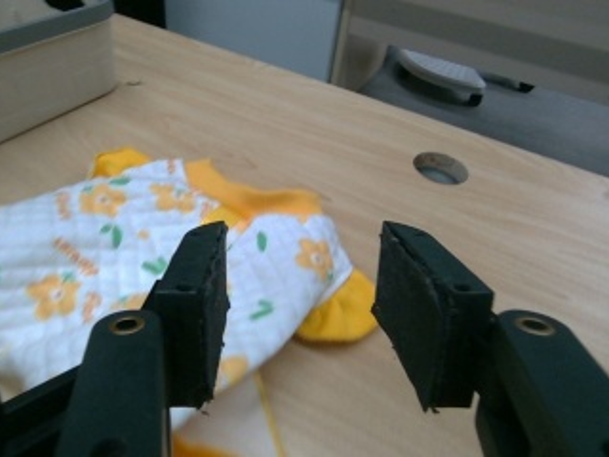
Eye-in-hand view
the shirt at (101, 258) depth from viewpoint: 235mm
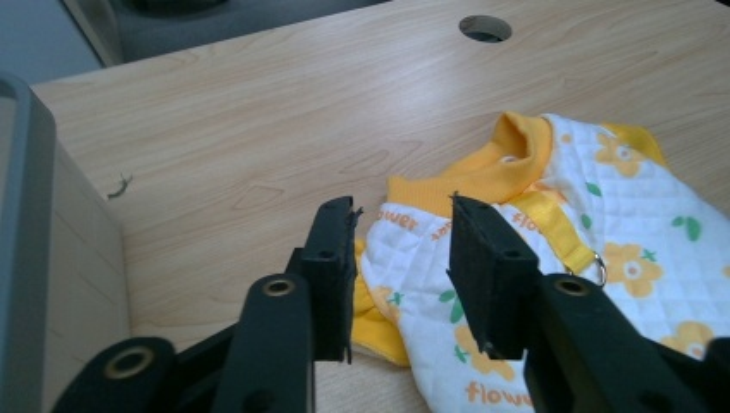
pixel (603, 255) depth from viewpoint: 198mm
